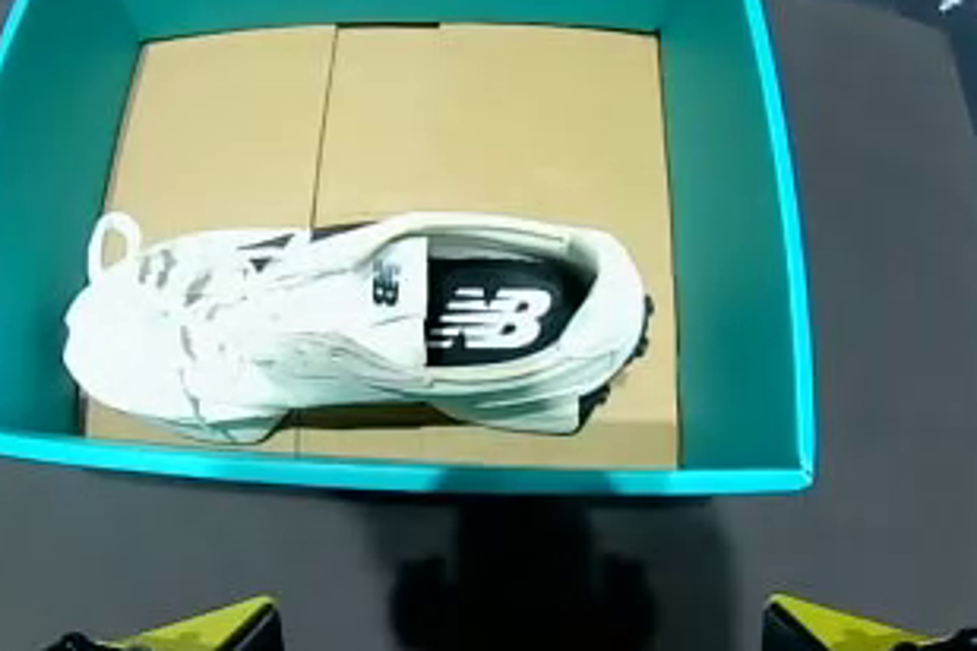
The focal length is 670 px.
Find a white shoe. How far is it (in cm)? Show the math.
Location: (355, 314)
Edge pixels: (357, 226), (359, 406)
Apparent span = sqrt((359 - 357)**2 + (406 - 226)**2) = 180 px
Real span ~ 7.4 cm
Distance from the camera = focal length * real span / apparent span = 670 * 7.4 / 180 = 27.5 cm
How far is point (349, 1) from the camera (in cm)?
36.2
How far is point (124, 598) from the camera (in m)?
0.33
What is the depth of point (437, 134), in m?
0.38
